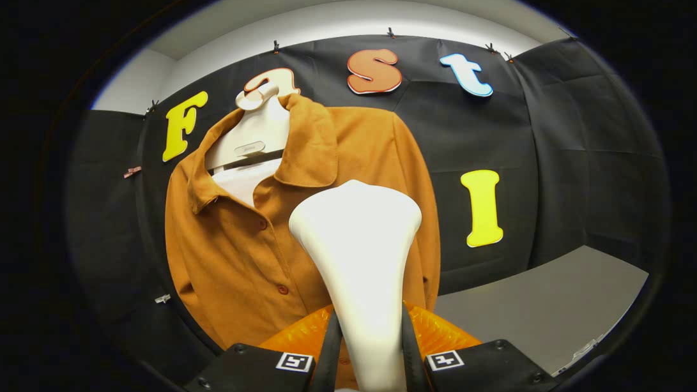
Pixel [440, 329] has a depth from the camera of 3.2 inches.
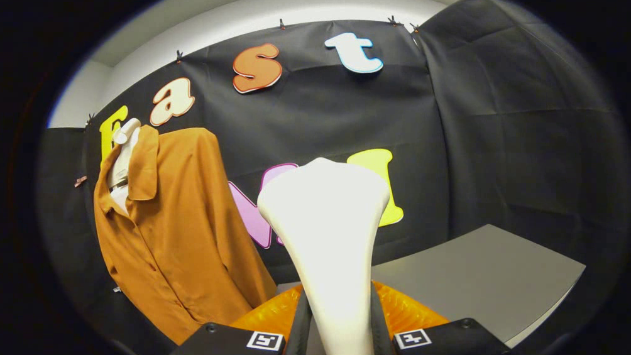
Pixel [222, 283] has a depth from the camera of 9.8 inches.
